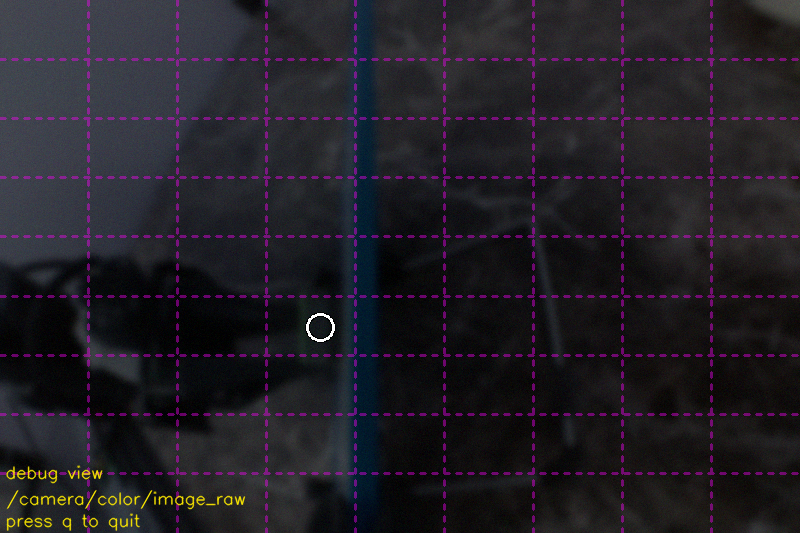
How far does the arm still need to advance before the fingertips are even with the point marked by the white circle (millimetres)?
141 millimetres
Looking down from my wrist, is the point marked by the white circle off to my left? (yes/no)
yes
